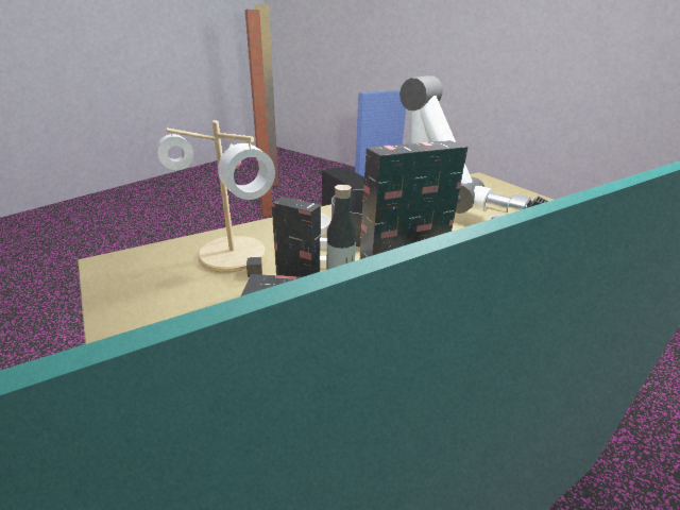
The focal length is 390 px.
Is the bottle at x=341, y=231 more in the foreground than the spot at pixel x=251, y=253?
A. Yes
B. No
A.
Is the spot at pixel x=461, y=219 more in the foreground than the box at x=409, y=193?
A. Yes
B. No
B.
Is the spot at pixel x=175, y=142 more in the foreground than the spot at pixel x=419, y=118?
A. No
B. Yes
B.
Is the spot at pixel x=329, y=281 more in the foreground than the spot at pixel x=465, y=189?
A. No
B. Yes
B.
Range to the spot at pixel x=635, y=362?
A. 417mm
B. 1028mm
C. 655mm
B.
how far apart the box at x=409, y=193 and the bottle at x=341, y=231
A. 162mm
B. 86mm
A.
